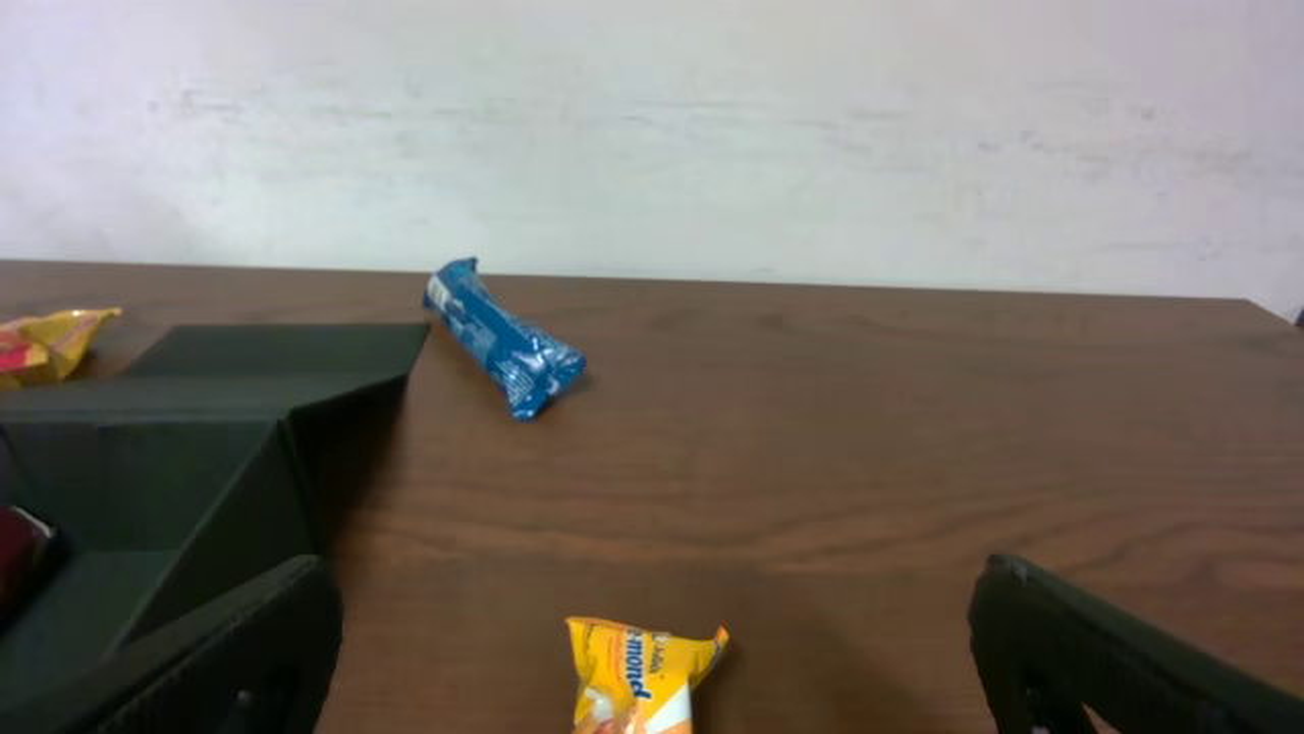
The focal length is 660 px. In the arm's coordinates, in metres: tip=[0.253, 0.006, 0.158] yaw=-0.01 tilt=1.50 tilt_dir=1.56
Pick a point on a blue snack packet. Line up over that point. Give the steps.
Blue snack packet: pixel (526, 359)
Spot straight below the gripper: below the picture
Offset right in the picture ≈ -0.078 m
Offset up in the picture ≈ 0.305 m
Picture right, in the arm's axes = (cos(yaw), sin(yaw)) = (cos(-0.01), sin(-0.01)) = (1.000, -0.010)
Picture up, in the arm's axes = (-sin(yaw), cos(yaw)) = (0.010, 1.000)
Move = offset right × picture right + offset up × picture up = -0.078 × (1.000, -0.010) + 0.305 × (0.010, 1.000) = (-0.075, 0.306) m
Goal = tip + move = (0.253, 0.006) + (-0.075, 0.306) = (0.178, 0.312) m
Length of the move = √((-0.075)² + 0.306²) = 0.315 m
Lined up before moving (within 0.02 m)? 0.315 ≥ 0.02, so no
